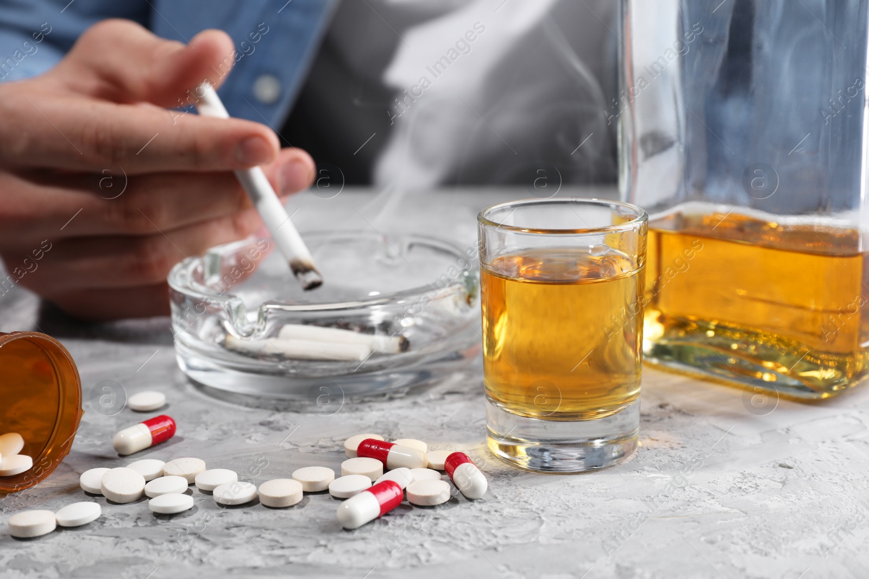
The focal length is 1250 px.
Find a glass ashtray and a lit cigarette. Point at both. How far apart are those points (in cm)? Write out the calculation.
Glass ashtray: at (348, 301), depth ≈ 37.3 cm
Lit cigarette: at (266, 202), depth ≈ 41.6 cm
Offset in the image plane ≈ 4.5 cm
Depth offset = 41.6 − 37.3 = 4.3 cm
Straight-line distance = √(offset in the image plane² + depth offset²) = √(4.5² + 4.3²) = 6.2 cm
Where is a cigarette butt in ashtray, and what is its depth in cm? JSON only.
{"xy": [299, 348], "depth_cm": 38.0}
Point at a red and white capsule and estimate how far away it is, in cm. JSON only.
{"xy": [392, 454], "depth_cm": 33.9}
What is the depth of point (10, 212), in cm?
42.6
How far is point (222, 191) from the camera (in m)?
0.427
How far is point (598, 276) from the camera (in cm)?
32.3
